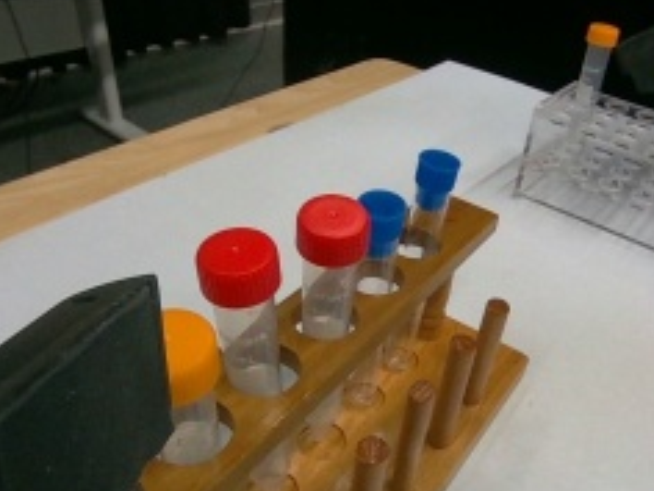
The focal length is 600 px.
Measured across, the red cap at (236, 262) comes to 1.9 cm.
